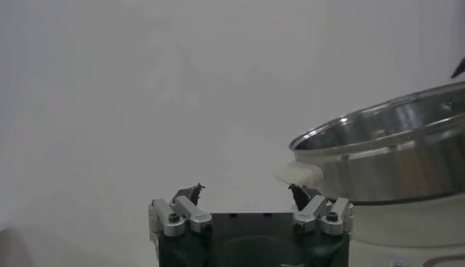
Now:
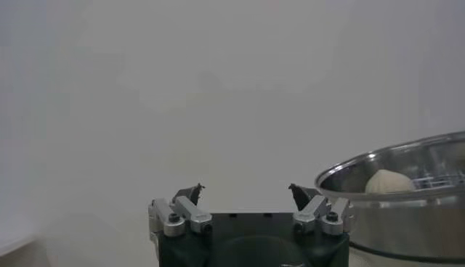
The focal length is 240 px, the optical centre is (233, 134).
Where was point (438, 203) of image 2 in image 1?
[399, 149]
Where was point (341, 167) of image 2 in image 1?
[314, 132]
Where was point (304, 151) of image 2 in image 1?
[281, 122]
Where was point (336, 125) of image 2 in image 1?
[310, 95]
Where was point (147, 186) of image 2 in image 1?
[124, 166]
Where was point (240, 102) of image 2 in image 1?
[214, 75]
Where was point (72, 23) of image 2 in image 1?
out of view
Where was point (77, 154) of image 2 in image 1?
[46, 138]
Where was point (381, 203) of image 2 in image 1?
[350, 155]
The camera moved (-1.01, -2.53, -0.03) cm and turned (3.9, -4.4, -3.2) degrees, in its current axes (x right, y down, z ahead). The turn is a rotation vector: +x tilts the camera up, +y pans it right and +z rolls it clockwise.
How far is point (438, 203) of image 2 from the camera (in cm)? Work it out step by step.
In image 1: (399, 149)
Lens distortion: small
Without the rotation = (399, 149) rotated by (-3.9, 4.4, 3.2) degrees = (428, 177)
Disparity in y = 177 - 203 = -26 px
Pixels from centre = 177 - 134 = 43 px
Depth = (focal length · move down - pixels from centre · move ahead) / disparity = (240 · (-2.53) - 43 · (-0.03)) / (-26) = (-607.2 - (-1.29)) / (-26) = -605.91 / (-26) = 23.3 cm
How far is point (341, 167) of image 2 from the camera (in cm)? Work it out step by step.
In image 1: (314, 132)
Lens distortion: small
Without the rotation = (314, 132) rotated by (-3.9, 4.4, 3.2) degrees = (335, 154)
Disparity in y = 154 - 167 = -13 px
Pixels from centre = 154 - 134 = 20 px
Depth = (focal length · move down - pixels from centre · move ahead) / disparity = (240 · (-2.53) - 20 · (-0.03)) / (-13) = (-607.2 - (-0.6)) / (-13) = -606.6 / (-13) = 46.7 cm
